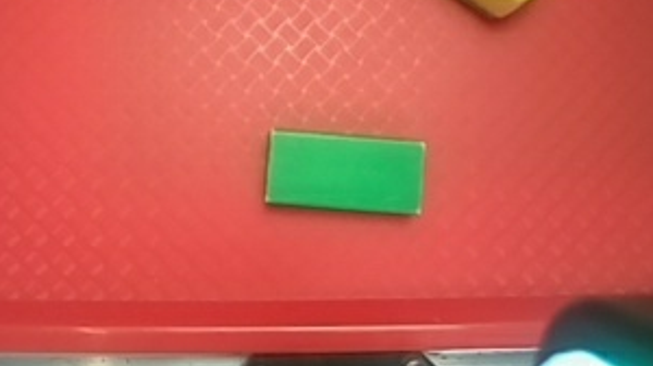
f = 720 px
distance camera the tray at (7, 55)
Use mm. 298 mm.
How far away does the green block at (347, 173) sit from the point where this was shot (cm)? 28.3 cm.
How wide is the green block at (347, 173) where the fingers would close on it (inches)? 1.2 in.
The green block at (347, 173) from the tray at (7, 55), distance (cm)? 14.9 cm.
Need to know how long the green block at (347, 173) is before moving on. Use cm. 6.3 cm.
